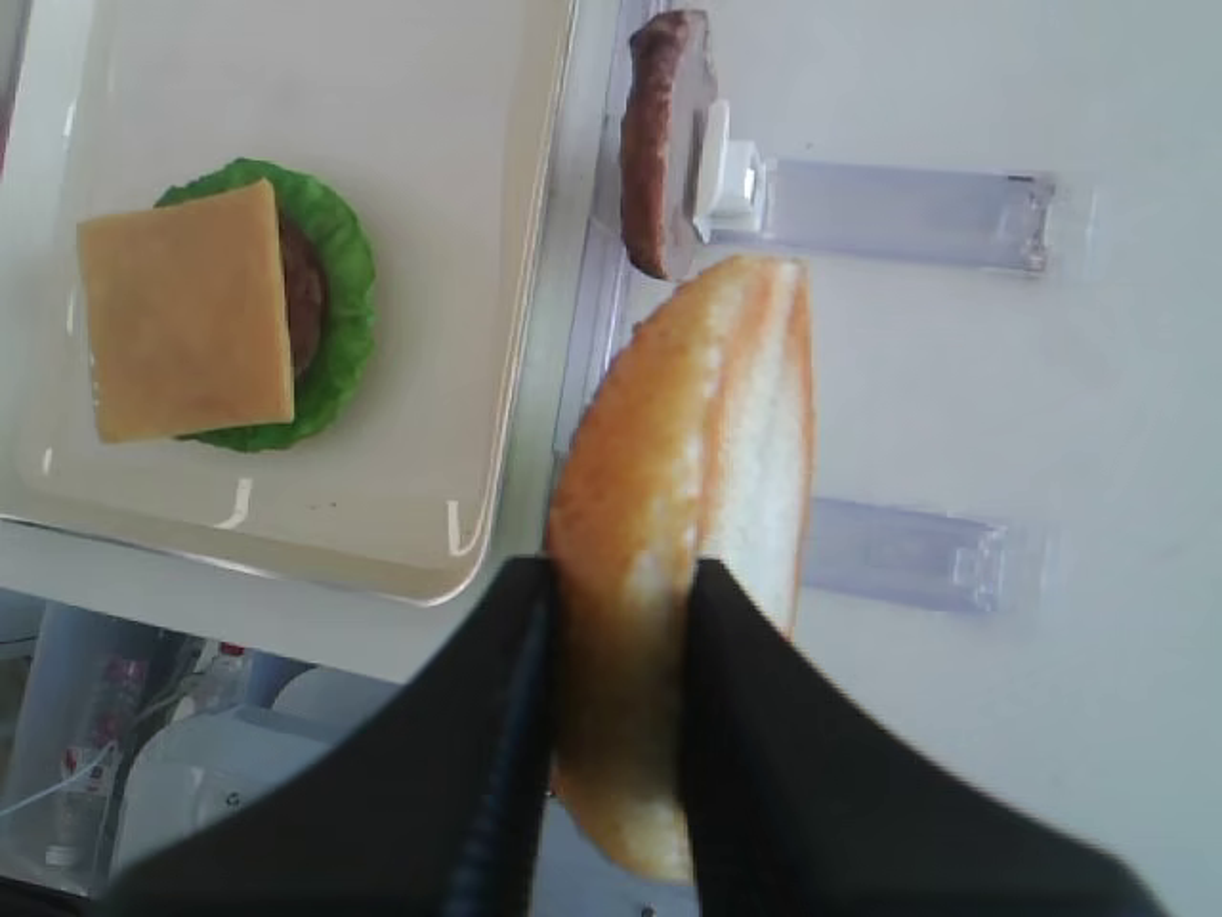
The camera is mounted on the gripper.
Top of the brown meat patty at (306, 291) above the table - 46 mm.
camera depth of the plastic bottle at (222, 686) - 445 mm.
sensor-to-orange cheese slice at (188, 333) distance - 353 mm.
